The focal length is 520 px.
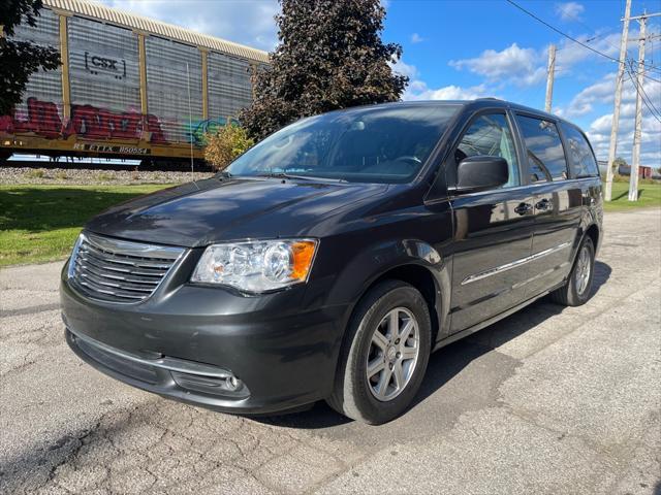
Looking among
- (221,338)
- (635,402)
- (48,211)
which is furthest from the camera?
(48,211)

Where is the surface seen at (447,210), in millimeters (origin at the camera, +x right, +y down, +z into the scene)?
(699, -219, 3084)

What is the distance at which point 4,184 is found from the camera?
49.2 ft

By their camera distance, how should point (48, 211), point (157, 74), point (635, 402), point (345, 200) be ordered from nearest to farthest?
point (345, 200) < point (635, 402) < point (48, 211) < point (157, 74)

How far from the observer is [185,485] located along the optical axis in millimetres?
2266

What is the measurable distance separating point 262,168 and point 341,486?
2.26 m

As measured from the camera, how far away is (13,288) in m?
5.48

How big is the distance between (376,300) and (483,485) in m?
0.96

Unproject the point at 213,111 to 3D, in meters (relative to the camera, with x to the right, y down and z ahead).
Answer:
(-6.09, -7.06, 26.88)

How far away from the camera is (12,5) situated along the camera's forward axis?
8742 mm

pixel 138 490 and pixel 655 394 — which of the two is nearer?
pixel 138 490

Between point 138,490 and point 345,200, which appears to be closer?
point 138,490

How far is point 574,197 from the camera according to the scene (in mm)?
4785

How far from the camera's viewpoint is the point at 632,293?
20.0ft

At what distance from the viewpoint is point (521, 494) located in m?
2.27

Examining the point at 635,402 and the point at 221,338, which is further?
the point at 635,402

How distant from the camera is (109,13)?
22.3 m

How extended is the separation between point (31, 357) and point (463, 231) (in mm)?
3101

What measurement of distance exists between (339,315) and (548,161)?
303cm

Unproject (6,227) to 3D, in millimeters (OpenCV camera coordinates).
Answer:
(-5619, -350, 8977)

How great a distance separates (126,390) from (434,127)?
2561mm

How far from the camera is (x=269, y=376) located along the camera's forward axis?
225cm

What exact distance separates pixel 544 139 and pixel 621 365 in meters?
1.99
